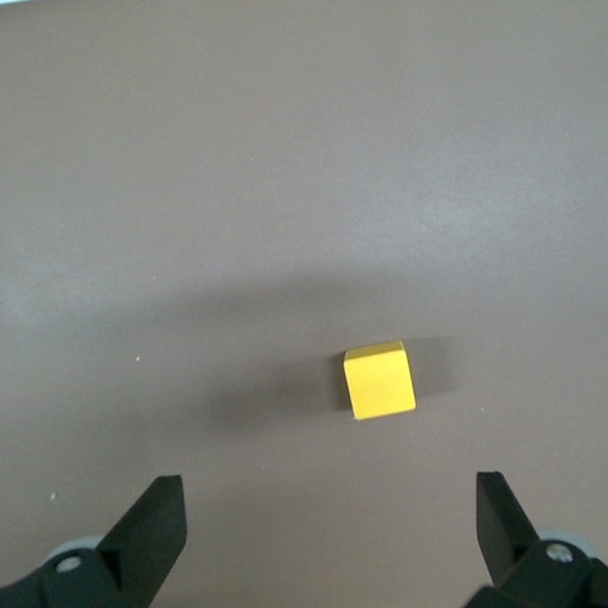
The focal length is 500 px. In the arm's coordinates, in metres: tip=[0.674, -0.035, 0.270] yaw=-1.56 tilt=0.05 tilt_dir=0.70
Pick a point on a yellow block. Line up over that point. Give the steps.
Yellow block: pixel (379, 377)
Spot straight below the gripper: (357, 350)
Offset right in the picture ≈ 0.018 m
Offset up in the picture ≈ -0.019 m
Picture right, in the arm's axes = (cos(yaw), sin(yaw)) = (cos(-1.56), sin(-1.56)) = (0.011, -1.000)
Picture up, in the arm's axes = (-sin(yaw), cos(yaw)) = (1.000, 0.011)
Move = offset right × picture right + offset up × picture up = 0.018 × (0.011, -1.000) + (-0.019) × (1.000, 0.011) = (-0.019, -0.018) m
New position = tip + move = (0.674, -0.035) + (-0.019, -0.018) = (0.655, -0.053) m
Distance to move = √((-0.019)² + (-0.018)²) = 0.026 m
Lined up already (within 0.02 m)? 0.026 ≥ 0.02, so no
